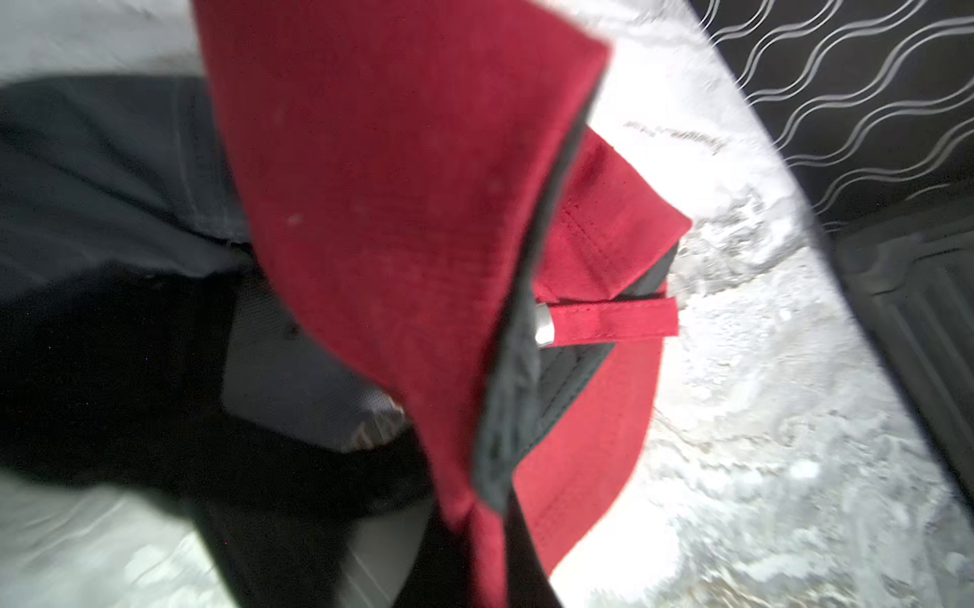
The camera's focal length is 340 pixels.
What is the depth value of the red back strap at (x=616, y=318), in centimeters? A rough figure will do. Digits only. 15
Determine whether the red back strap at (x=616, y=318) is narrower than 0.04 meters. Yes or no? Yes
